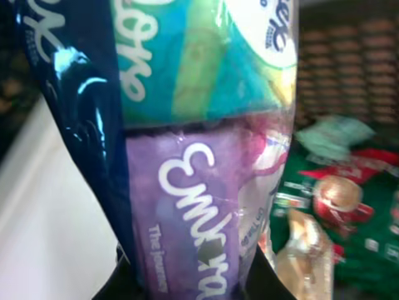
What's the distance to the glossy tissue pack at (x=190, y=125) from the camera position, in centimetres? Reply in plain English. The distance between the lens and the glossy tissue pack at (x=190, y=125) is 5.6cm.
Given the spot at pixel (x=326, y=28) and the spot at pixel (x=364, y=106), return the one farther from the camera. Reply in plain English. Depth comparison of the spot at pixel (x=326, y=28) and the spot at pixel (x=364, y=106): the farther is the spot at pixel (x=364, y=106).
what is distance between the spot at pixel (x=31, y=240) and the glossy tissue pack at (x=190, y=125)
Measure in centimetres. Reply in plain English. The direct distance between the spot at pixel (x=31, y=240) and the glossy tissue pack at (x=190, y=125) works out to 37.4cm.
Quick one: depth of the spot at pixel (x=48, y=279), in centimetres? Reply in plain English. From the lens, the spot at pixel (x=48, y=279) is about 36.1cm away.
